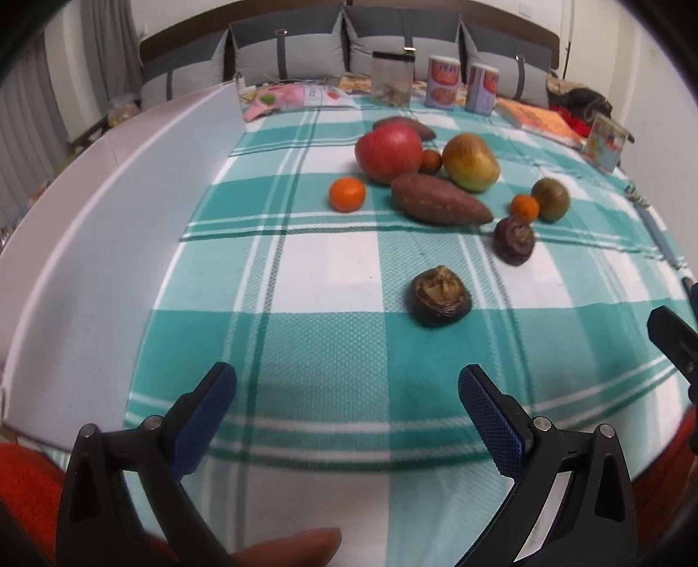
the jar compared to the yellow pear, nearer: yellow pear
the wrinkled dark fruit at (439, 298) width estimate (centimetres): 3.7
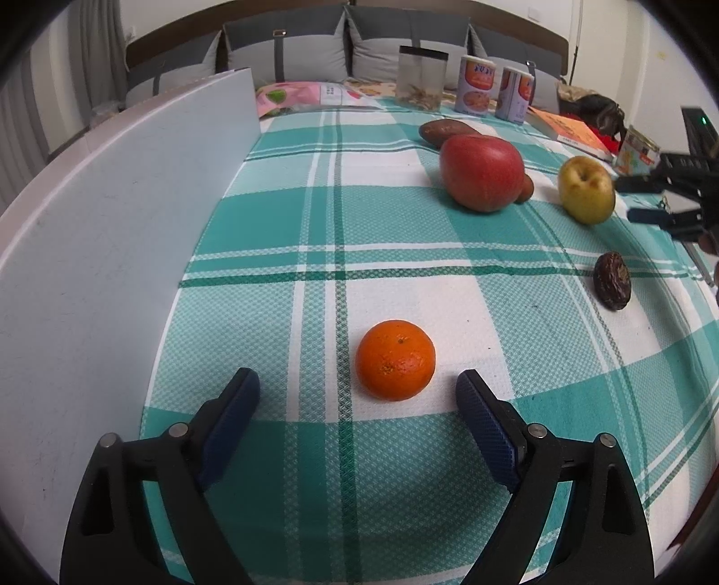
the big red apple compared to the round orange mandarin, nearer: round orange mandarin
the round orange mandarin width estimate (centimetres): 3.2
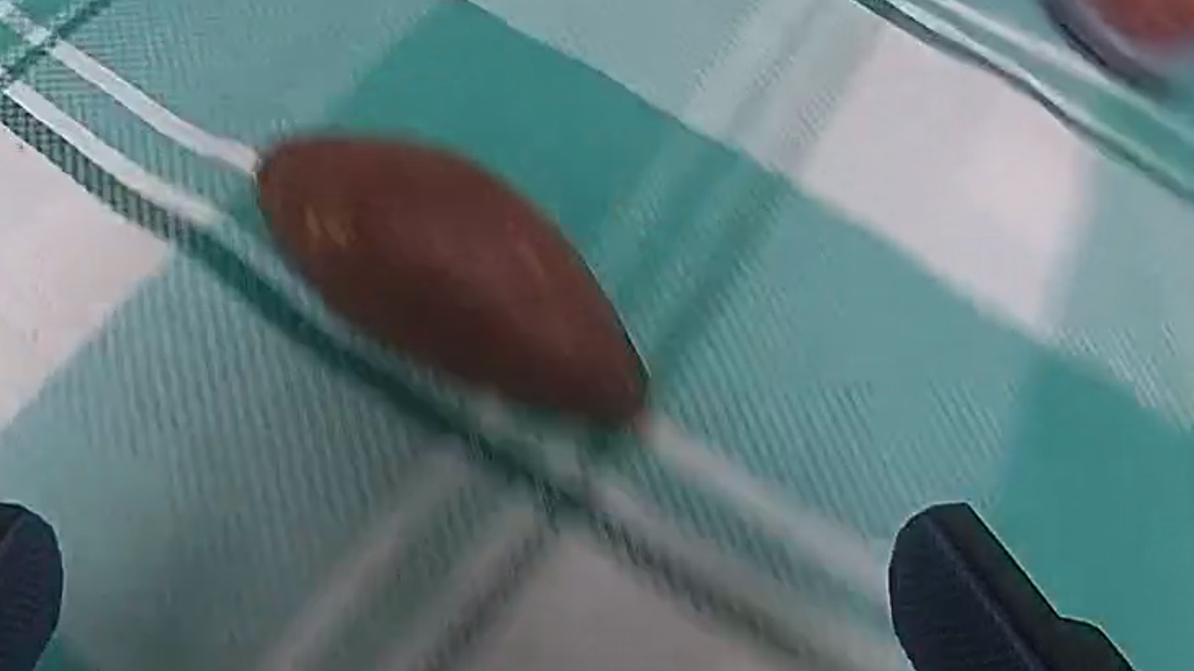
the sweet potato width estimate (centimetres): 3.7
